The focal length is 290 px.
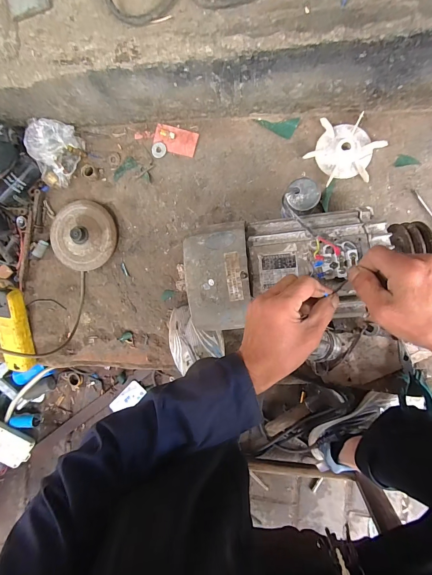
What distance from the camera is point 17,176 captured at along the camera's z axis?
0.605 metres

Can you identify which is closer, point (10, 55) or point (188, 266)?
point (188, 266)

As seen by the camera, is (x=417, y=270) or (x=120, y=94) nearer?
(x=417, y=270)

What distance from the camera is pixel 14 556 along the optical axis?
22.5 centimetres

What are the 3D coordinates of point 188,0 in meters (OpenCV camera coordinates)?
(-0.038, -0.408, 0.418)

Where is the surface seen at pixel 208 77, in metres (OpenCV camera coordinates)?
(-0.012, -0.337, 0.473)

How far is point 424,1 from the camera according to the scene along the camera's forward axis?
37.2cm

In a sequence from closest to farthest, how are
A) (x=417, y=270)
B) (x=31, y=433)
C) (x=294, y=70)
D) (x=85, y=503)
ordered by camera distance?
(x=85, y=503), (x=417, y=270), (x=294, y=70), (x=31, y=433)

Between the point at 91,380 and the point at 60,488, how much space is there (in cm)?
59.6

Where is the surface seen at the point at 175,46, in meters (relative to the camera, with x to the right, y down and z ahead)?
(-0.058, -0.351, 0.427)

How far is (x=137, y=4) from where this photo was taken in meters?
0.431

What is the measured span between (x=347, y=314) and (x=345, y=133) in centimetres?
34.7

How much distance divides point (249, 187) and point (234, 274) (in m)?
0.253

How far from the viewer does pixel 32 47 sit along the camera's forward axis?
0.465 meters

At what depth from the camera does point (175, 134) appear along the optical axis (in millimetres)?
597

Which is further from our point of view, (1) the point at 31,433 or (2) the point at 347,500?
(1) the point at 31,433

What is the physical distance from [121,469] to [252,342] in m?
0.177

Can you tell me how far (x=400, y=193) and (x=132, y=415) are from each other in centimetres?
57.2

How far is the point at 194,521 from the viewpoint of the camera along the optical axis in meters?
0.224

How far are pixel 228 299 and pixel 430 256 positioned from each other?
0.236 metres

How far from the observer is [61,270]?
0.651 metres

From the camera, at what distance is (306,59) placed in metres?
0.429

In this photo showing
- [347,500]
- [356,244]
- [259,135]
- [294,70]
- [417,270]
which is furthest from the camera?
[347,500]
